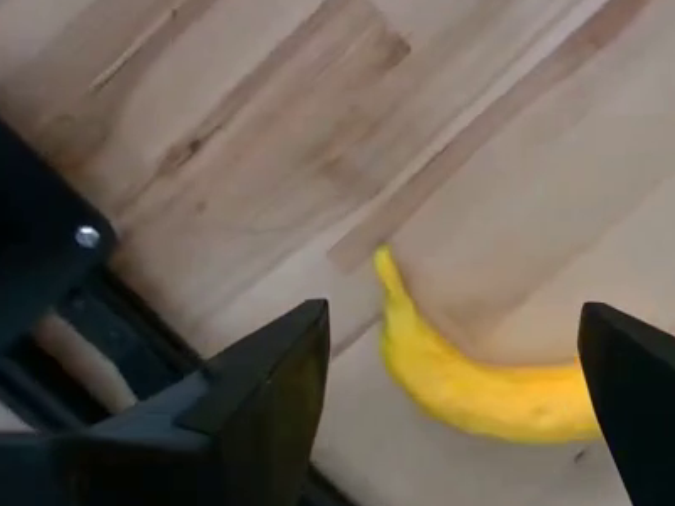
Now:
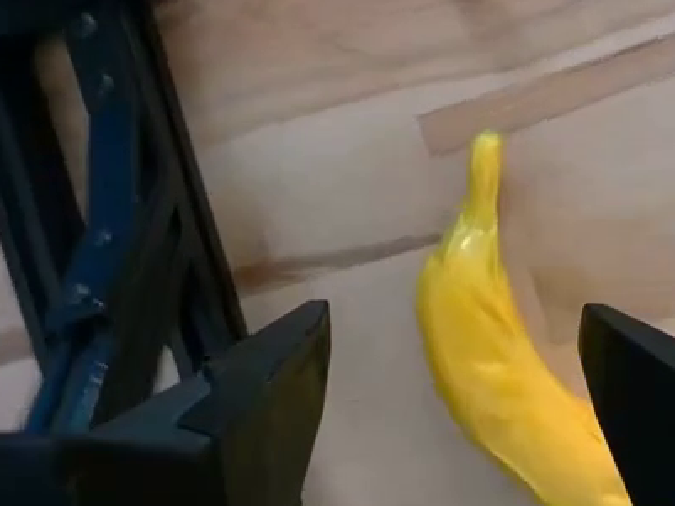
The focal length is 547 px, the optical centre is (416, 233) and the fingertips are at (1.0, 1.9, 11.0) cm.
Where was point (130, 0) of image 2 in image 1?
[96, 273]
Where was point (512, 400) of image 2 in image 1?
[467, 399]
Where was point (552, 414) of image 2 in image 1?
[492, 394]
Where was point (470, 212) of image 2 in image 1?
[391, 303]
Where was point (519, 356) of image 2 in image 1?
[457, 370]
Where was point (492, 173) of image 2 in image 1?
[392, 274]
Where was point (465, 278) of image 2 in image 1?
[408, 348]
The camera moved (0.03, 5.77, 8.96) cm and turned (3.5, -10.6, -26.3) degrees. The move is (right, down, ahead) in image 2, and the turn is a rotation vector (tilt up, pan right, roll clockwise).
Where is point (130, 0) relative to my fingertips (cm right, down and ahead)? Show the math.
Same point in image 1: (96, 273)
Lens distortion: small
With the camera's turn undone = (96, 273) rotated by (-3.5, 10.6, 26.3) degrees = (224, 189)
Disparity in y = 189 − 0 = 189 px
Pixels from centre = 189 − 233 = -44 px
Depth = (focal length × move down − pixels from centre × move ahead) / disparity = (547 × 5.77 − (-44) × 8.96) / 189 = (3156.19 − (-394.24)) / 189 = 3550.43 / 189 = 18.8 cm
Right of the camera = (x − centre x) × depth / focal length = (130 − 416) × 18.8 / 547 = -9.8 cm
Down from the camera = (y − centre y) × depth / focal length = (0 − 233) × 18.8 / 547 = -8.0 cm
Offset = (right, down, depth) − fingertips = (-9.8, -8.0, 18.8) − (1.0, 1.9, 11.0) = (-10.8, -9.9, 7.8) cm
Between the fingers? no
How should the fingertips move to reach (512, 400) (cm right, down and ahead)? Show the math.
Same point in image 1: (467, 399)
Lens distortion: small
With the camera's turn undone = (467, 399) rotated by (-3.5, 10.6, 26.3) degrees = (479, 468)
Disparity in y = 468 − 400 = 68 px
Pixels from centre = 468 − 233 = 235 px
Depth = (focal length × move down − pixels from centre × move ahead) / disparity = (547 × 5.77 − 235 × 8.96) / 68 = (3156.19 − 2105.6) / 68 = 1050.59 / 68 = 15.4 cm
Right of the camera = (x − centre x) × depth / focal length = (512 − 416) × 15.4 / 547 = 2.7 cm
Down from the camera = (y − centre y) × depth / focal length = (400 − 233) × 15.4 / 547 = 4.7 cm
Offset = (right, down, depth) − fingertips = (2.7, 4.7, 15.4) − (1.0, 1.9, 11.0) = (1.7, 2.8, 4.4) cm
Between the fingers? no
